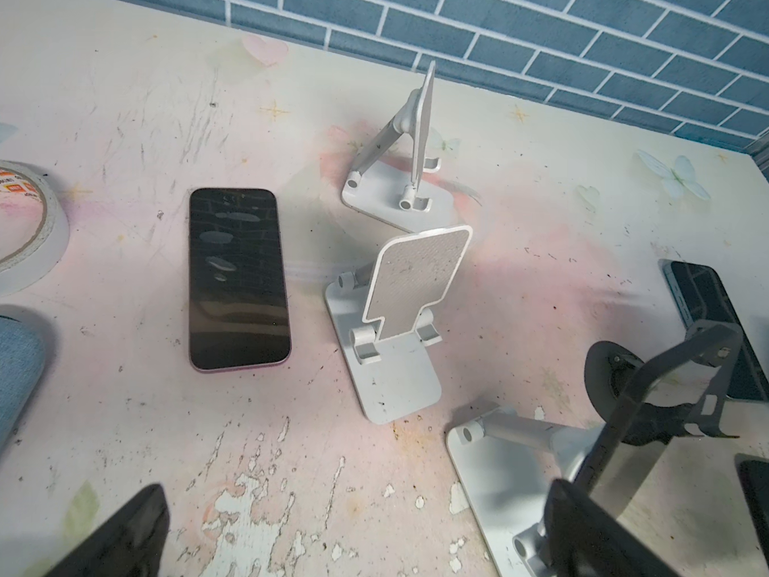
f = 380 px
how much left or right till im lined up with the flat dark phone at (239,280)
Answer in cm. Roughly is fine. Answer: left 9 centimeters
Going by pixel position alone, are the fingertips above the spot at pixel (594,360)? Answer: no
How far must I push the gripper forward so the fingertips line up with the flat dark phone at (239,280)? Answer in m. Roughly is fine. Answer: about 0.21 meters
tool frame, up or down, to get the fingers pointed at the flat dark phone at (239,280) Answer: down
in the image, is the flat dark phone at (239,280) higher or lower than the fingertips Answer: higher
